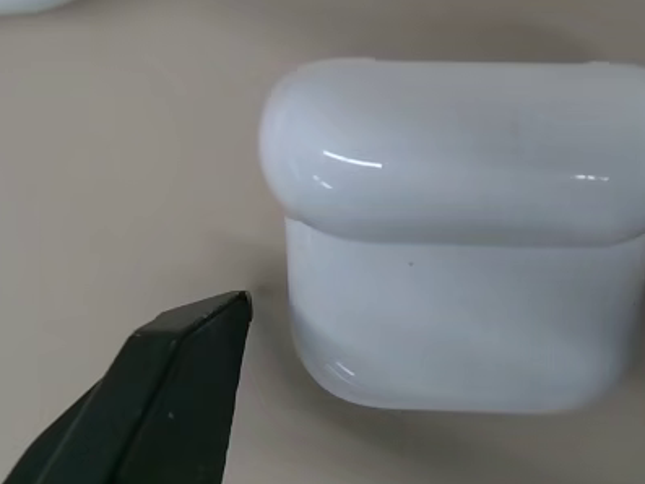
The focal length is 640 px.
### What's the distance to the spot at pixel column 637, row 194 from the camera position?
about 0.067 meters

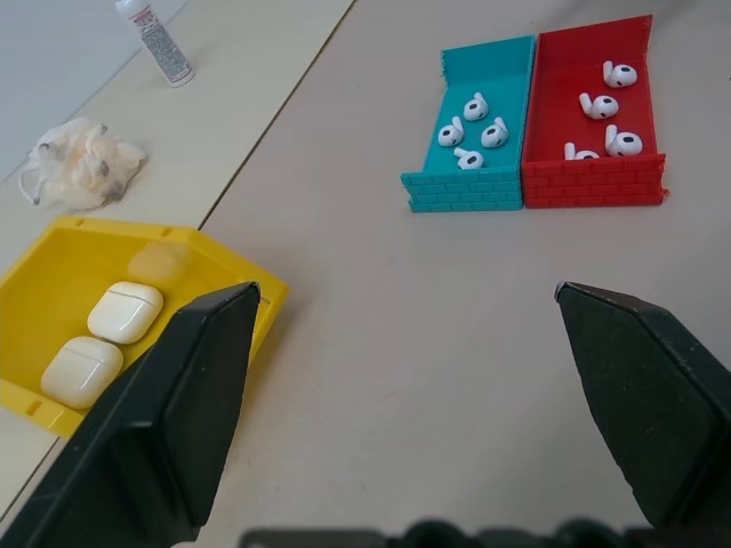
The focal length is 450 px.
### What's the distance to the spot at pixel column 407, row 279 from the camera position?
about 0.264 meters

